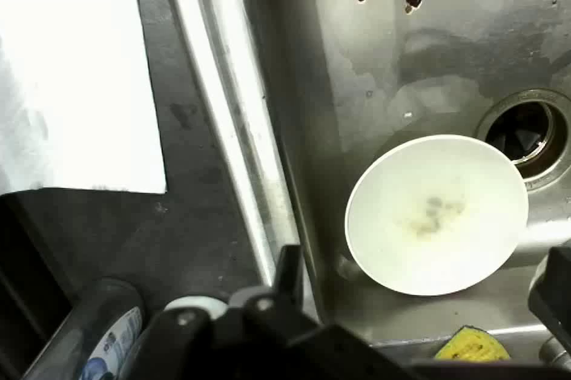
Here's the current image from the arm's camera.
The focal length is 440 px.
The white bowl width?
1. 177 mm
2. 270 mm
1
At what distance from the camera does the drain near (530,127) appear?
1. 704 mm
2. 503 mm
2
